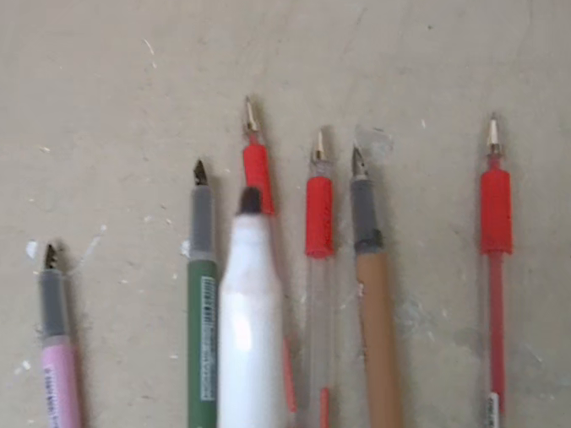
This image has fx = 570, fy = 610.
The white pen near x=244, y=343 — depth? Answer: It's 73mm away.
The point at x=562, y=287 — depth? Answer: It's 209mm away.
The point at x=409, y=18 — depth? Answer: It's 264mm away.
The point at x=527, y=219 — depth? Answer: It's 220mm away.
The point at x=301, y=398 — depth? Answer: It's 201mm away.
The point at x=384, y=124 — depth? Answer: It's 243mm away.
